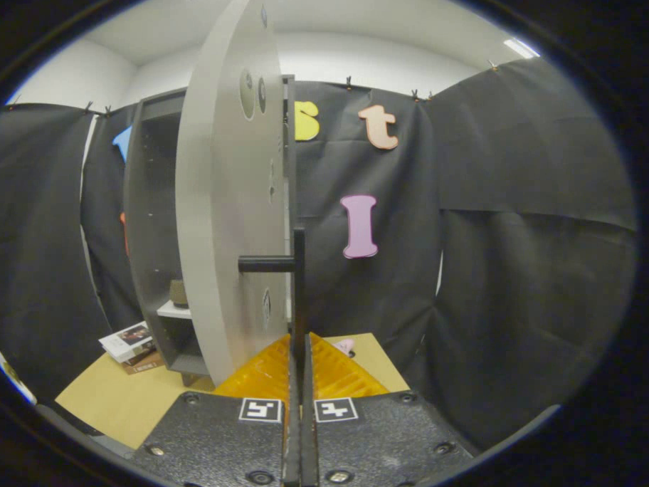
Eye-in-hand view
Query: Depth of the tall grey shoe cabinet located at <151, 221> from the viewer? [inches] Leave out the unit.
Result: 18
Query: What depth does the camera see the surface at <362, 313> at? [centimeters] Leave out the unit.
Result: 106
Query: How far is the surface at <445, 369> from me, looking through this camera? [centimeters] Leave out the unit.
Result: 89
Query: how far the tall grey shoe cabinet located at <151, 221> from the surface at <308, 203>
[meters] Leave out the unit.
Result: 0.64
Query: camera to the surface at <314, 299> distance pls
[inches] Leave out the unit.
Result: 40
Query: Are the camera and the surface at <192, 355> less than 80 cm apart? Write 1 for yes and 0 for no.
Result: 1
